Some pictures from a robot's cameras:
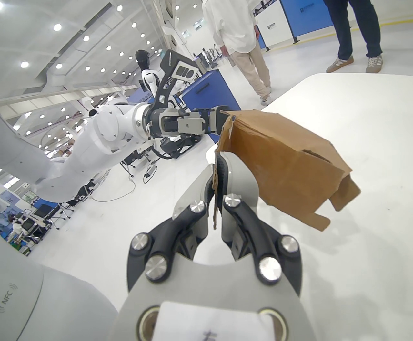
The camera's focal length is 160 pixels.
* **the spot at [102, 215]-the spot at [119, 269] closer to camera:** The spot at [119, 269].
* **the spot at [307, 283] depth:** 0.21 metres.
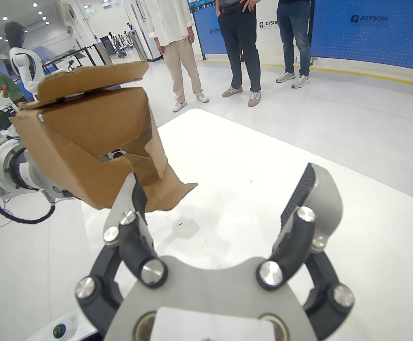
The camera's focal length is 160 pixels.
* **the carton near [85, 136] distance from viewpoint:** 0.11 metres.
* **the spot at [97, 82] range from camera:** 0.10 metres.
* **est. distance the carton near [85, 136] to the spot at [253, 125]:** 1.80 metres.
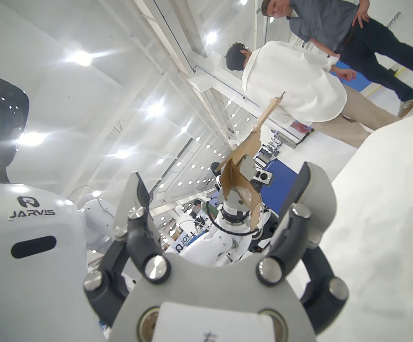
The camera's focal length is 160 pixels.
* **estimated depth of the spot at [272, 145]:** 6.05 metres.
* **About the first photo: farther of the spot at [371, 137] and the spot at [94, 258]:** The spot at [94, 258].
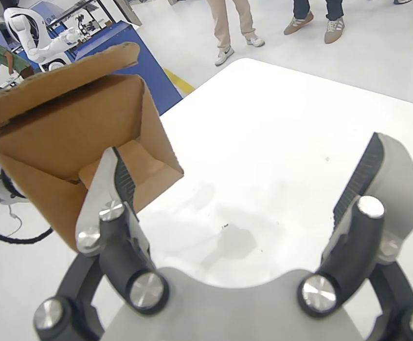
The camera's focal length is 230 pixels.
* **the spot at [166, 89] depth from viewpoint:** 1.64 metres.
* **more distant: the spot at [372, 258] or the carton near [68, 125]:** The carton near [68, 125].
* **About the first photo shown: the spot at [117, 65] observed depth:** 5.73 metres.
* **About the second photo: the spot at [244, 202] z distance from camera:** 0.39 metres.
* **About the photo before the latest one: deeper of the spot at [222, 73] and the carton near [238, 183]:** The spot at [222, 73].
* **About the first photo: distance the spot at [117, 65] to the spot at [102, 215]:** 5.94 metres.
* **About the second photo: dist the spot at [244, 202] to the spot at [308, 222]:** 0.33 metres.
